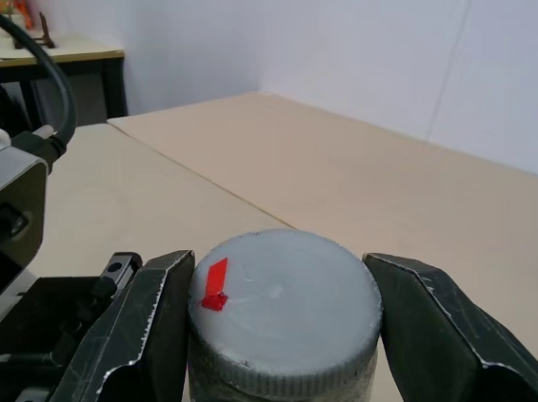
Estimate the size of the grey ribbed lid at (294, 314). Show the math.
Real size ≈ 4.3 cm
Opposite edges: (189, 314), (381, 314)
Size in the image = 381 - 189 = 192 px
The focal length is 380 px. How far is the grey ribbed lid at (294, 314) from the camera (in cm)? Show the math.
Depth = focal length * real size / size in the image = 380 * 4.3 / 192 = 8.5 cm
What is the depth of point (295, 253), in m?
0.099
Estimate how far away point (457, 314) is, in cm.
6.5
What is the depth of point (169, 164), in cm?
51.0
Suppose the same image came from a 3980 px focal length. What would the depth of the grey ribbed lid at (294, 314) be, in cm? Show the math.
Depth = focal length * real size / size in the image = 3980 * 4.3 / 192 = 89.1 cm
